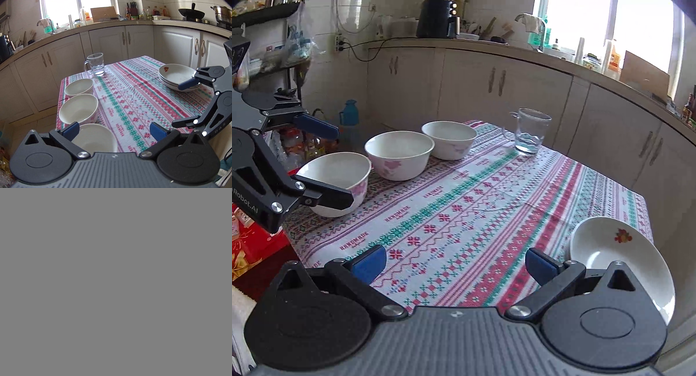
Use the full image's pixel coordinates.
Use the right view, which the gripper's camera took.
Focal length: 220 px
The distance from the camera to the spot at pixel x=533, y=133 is 44.7 cm.
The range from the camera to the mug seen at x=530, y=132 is 44.5 cm.
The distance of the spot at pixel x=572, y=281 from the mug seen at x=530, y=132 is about 43.2 cm.
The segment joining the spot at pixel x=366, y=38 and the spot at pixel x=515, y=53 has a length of 129.4 cm.
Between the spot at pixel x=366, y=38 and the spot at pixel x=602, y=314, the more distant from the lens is the spot at pixel x=366, y=38.
